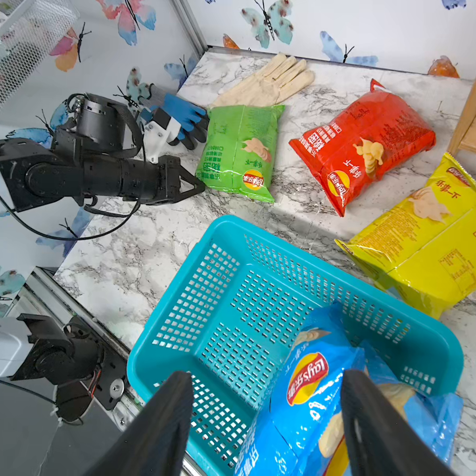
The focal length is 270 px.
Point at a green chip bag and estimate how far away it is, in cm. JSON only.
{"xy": [235, 169], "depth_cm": 48.9}
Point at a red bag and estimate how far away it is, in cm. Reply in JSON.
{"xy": [377, 133], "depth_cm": 42.7}
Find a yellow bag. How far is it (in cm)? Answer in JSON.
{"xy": [441, 243], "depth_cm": 34.5}
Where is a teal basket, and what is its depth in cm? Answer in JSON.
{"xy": [245, 290], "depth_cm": 47.1}
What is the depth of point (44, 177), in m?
0.286
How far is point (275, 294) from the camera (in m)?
0.454
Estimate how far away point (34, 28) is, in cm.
40.6
